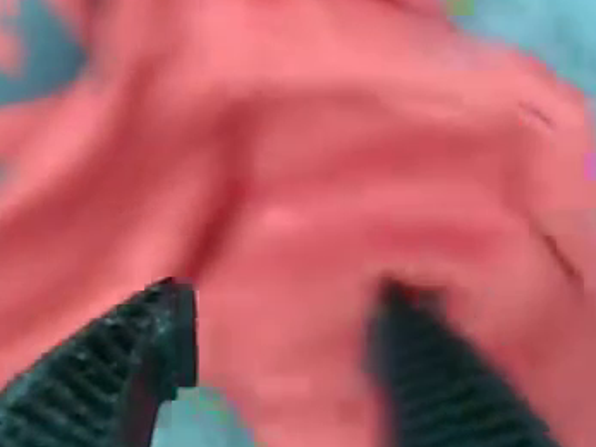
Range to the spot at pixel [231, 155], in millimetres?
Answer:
157 millimetres
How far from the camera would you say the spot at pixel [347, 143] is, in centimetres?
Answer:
15.4 centimetres
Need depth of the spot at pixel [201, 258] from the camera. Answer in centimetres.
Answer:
16.2 centimetres
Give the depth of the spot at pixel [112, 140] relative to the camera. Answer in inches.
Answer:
5.8 inches
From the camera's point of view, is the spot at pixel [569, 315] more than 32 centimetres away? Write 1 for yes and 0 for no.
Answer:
0
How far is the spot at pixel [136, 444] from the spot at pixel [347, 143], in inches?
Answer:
2.9 inches
